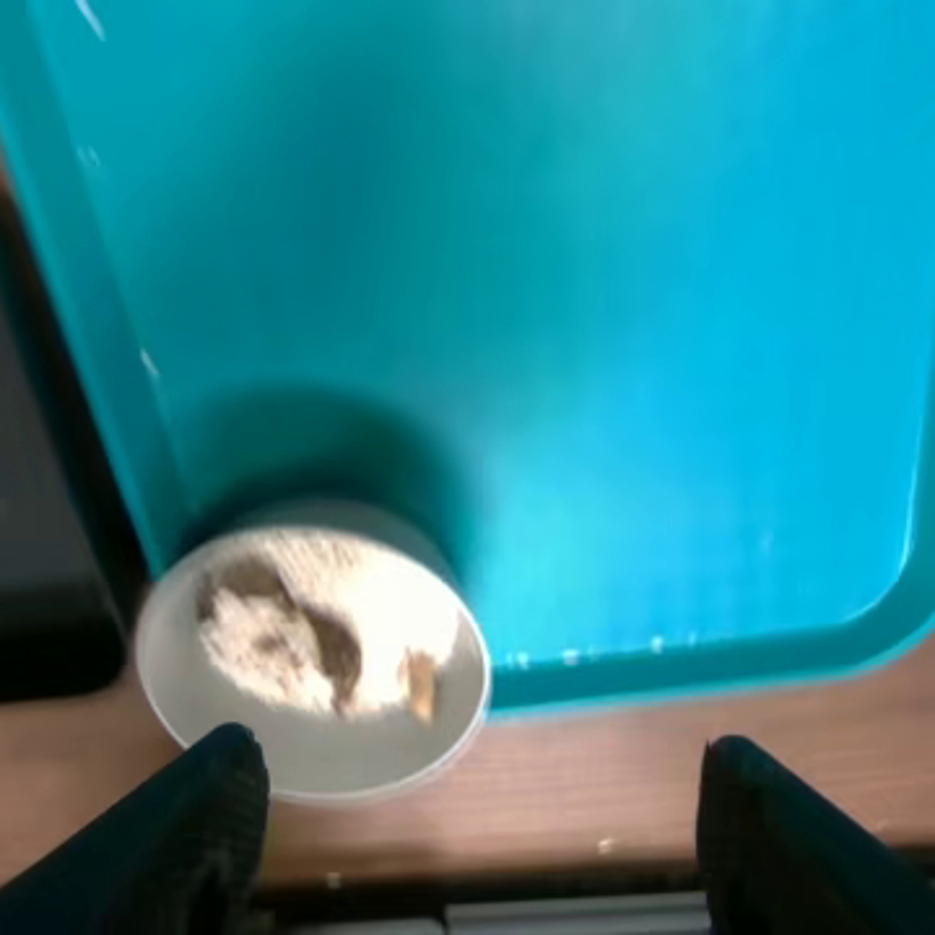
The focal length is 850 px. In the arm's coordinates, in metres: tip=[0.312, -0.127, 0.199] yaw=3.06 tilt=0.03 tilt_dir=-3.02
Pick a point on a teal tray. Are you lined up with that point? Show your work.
Teal tray: pixel (531, 271)
Where the gripper would land: (467, 301)
Error right in the picture: about 0.021 m
Error up in the picture: about 0.011 m
Picture right, in the arm's axes = (cos(yaw), sin(yaw)) = (cos(3.06), sin(3.06)) = (-0.997, 0.082)
Picture up, in the arm's axes = (-sin(yaw), cos(yaw)) = (-0.082, -0.997)
Move = error right * picture right + error up * picture up = 0.021 * (-0.997, 0.082) + 0.011 * (-0.082, -0.997) = (-0.022, -0.009) m
Target = tip + move = (0.312, -0.127) + (-0.022, -0.009) = (0.290, -0.136) m
Distance to move = sqrt((-0.022)^2 + (-0.009)^2) = 0.024 m
Lined up (within 0.02 m)? 0.024 >= 0.02, so no
